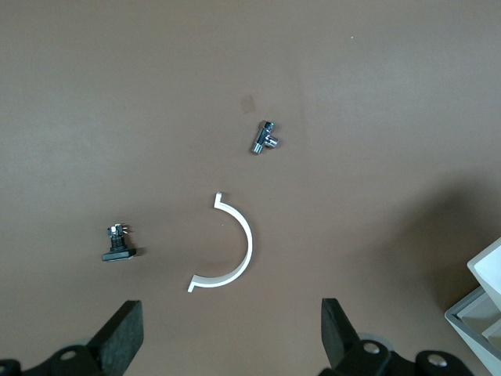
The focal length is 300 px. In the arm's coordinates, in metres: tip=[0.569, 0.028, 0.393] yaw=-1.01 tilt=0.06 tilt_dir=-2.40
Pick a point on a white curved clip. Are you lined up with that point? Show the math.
White curved clip: at (199, 281)
Spot straight below the gripper: (244, 192)
Offset right in the picture ≈ -0.089 m
Offset up in the picture ≈ -0.165 m
Picture right, in the arm's axes = (cos(yaw), sin(yaw)) = (cos(-1.01), sin(-1.01)) = (0.532, -0.847)
Picture up, in the arm's axes = (-sin(yaw), cos(yaw)) = (0.847, 0.532)
Move = offset right * picture right + offset up * picture up = -0.089 * (0.532, -0.847) + (-0.165) * (0.847, 0.532) = (-0.187, -0.012) m
Target = tip + move = (0.569, 0.028) + (-0.187, -0.012) = (0.382, 0.016) m
Length of the move = sqrt((-0.187)^2 + (-0.012)^2) = 0.187 m
Lined up (within 0.02 m)? 0.187 >= 0.02, so no
